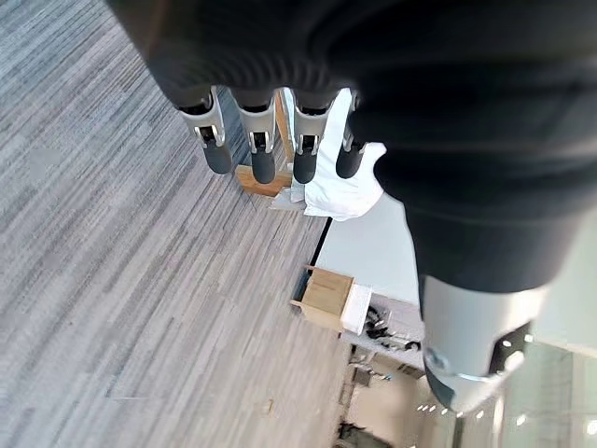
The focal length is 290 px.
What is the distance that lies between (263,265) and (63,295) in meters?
0.86

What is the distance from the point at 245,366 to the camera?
1.49 m

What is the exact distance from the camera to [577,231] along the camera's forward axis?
0.07 meters

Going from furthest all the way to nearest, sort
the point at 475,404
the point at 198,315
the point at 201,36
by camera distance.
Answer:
the point at 198,315 > the point at 475,404 > the point at 201,36

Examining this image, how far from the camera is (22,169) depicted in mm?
571

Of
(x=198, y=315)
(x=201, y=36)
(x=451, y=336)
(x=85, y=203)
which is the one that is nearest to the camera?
(x=201, y=36)

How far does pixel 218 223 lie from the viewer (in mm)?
1109

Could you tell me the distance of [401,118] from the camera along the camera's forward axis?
6.2 cm

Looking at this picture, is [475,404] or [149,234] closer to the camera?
[475,404]

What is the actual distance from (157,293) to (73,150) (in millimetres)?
458

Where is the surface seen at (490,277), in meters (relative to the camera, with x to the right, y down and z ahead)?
(0.047, 0.009, 0.074)

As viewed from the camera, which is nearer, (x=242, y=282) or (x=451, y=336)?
(x=451, y=336)

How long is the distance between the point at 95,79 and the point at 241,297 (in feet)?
3.06

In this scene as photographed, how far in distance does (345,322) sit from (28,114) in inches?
58.87

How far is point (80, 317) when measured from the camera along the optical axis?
2.376 feet

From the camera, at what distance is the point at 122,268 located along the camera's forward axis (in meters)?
0.80

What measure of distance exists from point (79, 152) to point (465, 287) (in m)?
0.82

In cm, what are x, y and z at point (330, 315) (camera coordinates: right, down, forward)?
(14.7, 43.1, 167.2)

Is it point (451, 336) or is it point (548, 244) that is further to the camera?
point (451, 336)

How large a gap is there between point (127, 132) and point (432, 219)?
86.5 cm

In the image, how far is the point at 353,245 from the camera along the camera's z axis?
2.01 m

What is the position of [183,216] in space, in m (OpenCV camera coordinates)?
(-0.396, -0.081, 0.953)

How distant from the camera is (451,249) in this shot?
76 millimetres
